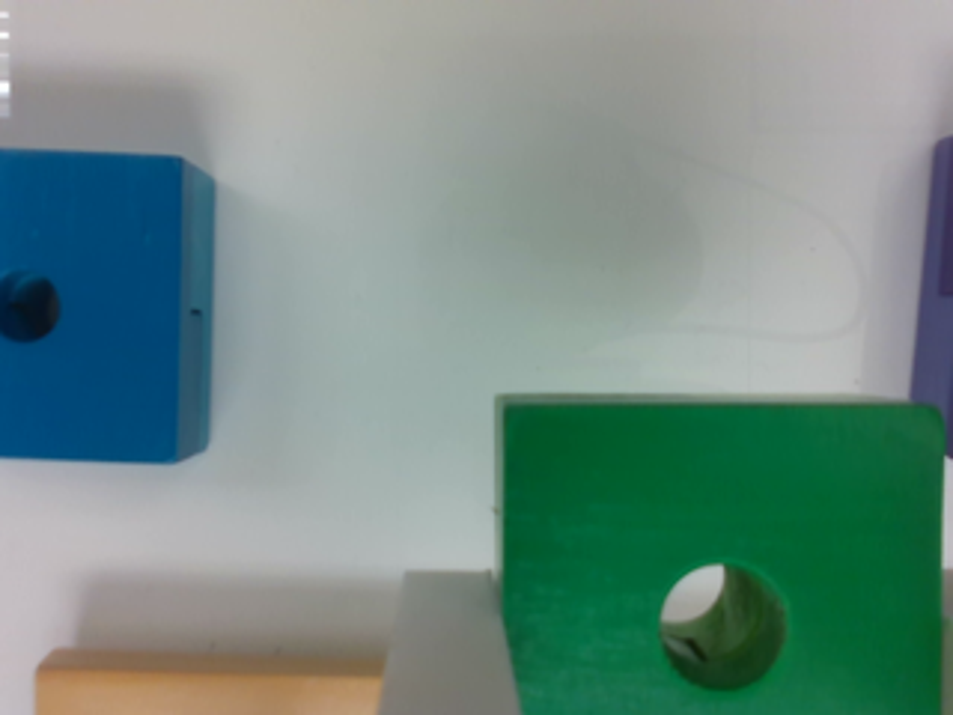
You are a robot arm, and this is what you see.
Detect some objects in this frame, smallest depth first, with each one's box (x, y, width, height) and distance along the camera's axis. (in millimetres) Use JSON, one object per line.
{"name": "blue block", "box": [0, 152, 214, 310], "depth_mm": 205}
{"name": "orange wooden block", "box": [36, 649, 348, 66], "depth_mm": 219}

